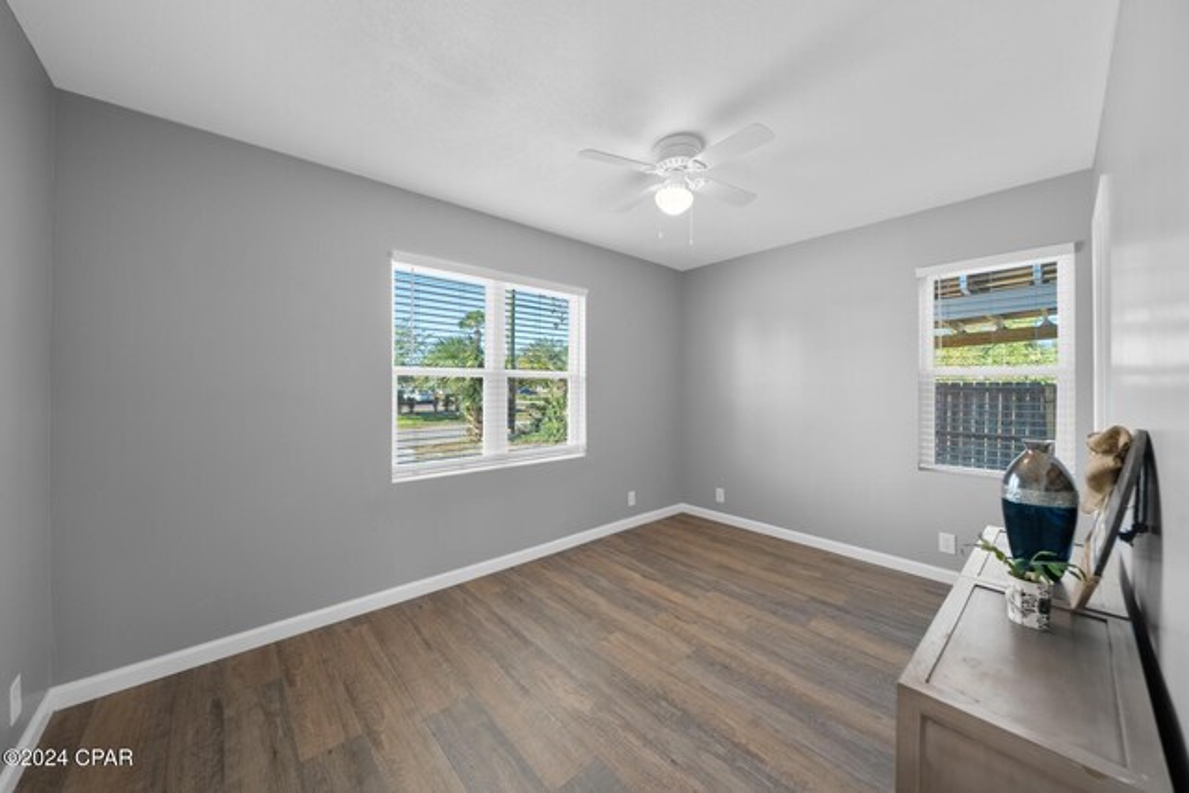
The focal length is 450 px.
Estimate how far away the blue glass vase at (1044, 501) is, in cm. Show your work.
Edges: (1036, 439), (1029, 560)
Real span ≈ 38.4 cm
Span in pixels = √((1036 - 1029)² + (560 - 439)²) = 121 px
Distance from the camera = focal length · real span / span in pixels = 450 · 38.4 / 121 = 142.8 cm
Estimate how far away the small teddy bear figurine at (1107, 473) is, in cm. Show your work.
Edges: (1118, 425), (1089, 513)
Real span ≈ 23.4 cm
Span in pixels = √((1118 - 1089)² + (513 - 425)²) = 93 px
Distance from the camera = focal length · real span / span in pixels = 450 · 23.4 / 93 = 113.2 cm
